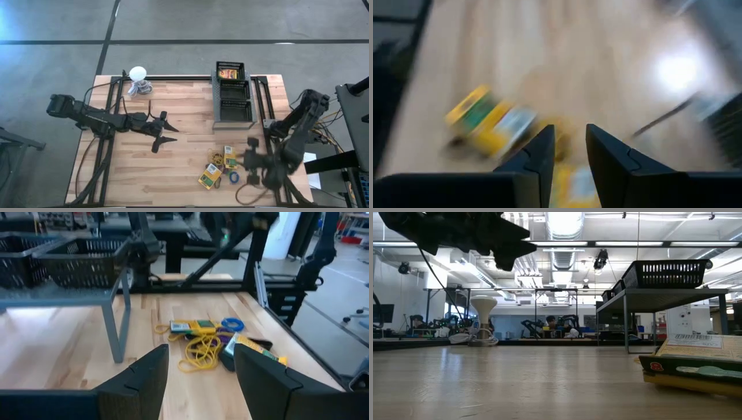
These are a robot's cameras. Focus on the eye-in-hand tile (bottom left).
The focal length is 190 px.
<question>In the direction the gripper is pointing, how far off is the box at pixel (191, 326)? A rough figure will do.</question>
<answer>28 centimetres</answer>
